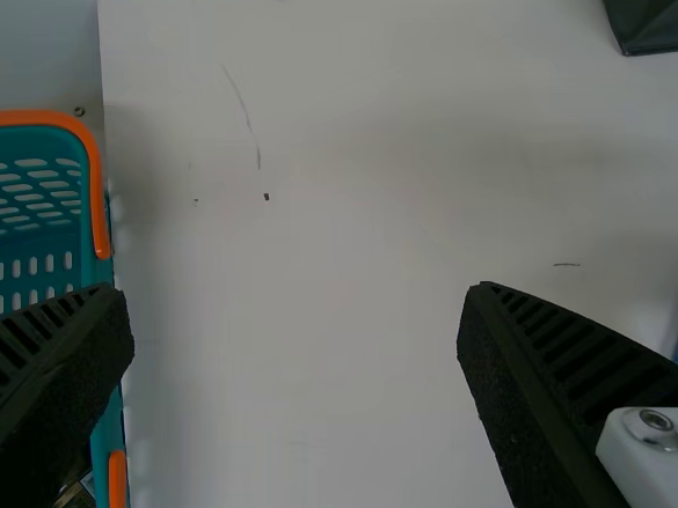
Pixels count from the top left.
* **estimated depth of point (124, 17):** 413 mm
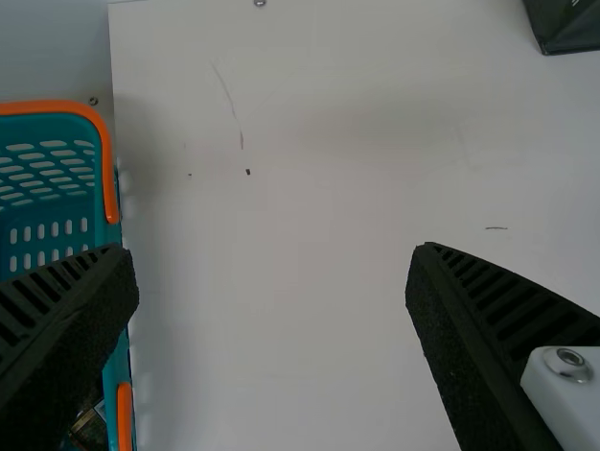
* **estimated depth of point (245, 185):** 376 mm
